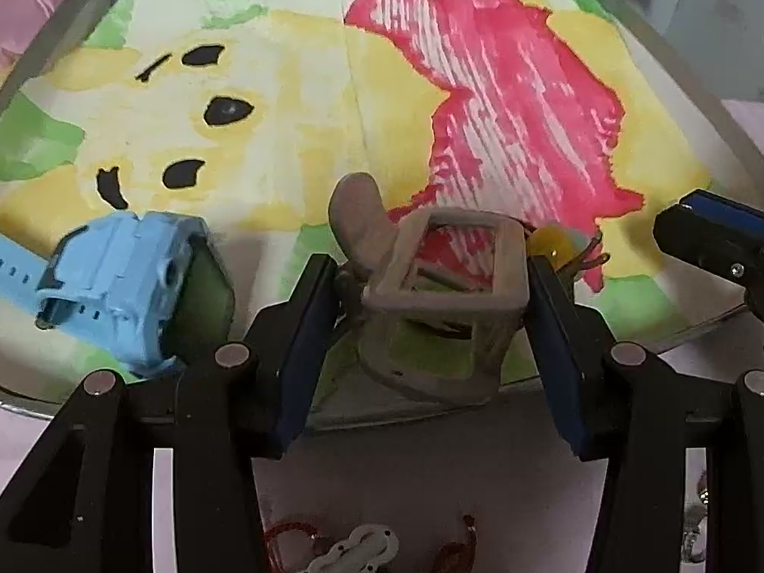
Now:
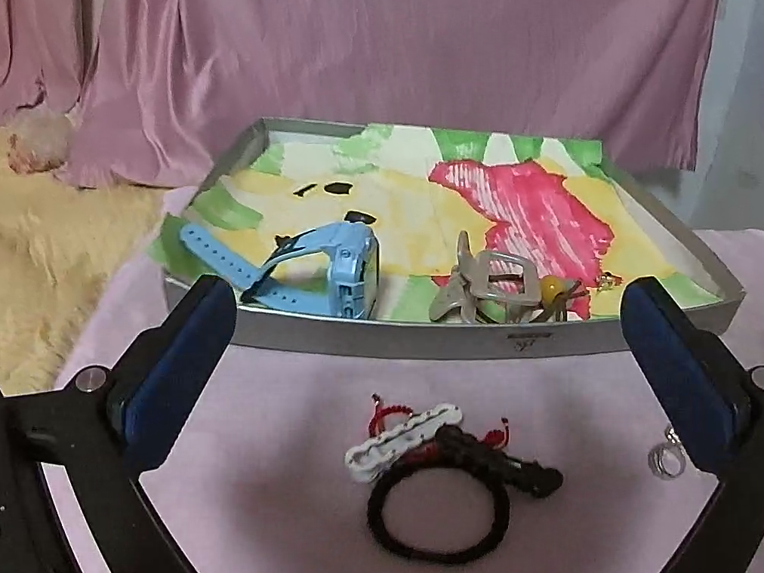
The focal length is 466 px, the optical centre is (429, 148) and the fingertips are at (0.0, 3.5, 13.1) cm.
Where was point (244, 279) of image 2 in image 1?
[27, 295]
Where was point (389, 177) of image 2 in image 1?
[283, 24]
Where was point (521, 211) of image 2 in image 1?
[487, 68]
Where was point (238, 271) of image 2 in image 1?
[19, 283]
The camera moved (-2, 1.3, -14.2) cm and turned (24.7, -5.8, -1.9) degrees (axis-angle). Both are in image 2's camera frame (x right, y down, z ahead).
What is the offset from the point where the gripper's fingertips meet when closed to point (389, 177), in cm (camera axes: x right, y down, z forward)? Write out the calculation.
In image 1: (283, 24)
Lens distortion: too large to triangulate
Depth by eye ≈ 39.8 cm
Right of the camera = (x - centre x) * depth / focal length = (389 - 429) * 39.8 / 466 = -3.4 cm
Down from the camera = (y - centre y) * depth / focal length = (177 - 148) * 39.8 / 466 = 2.5 cm
From the fingertips = (right, down, depth) - fingertips = (-3.4, 2.5, 39.8) - (0.0, 3.5, 13.1) = (-3.4, -1.0, 26.7) cm
Is that point where the fingertips would close? no
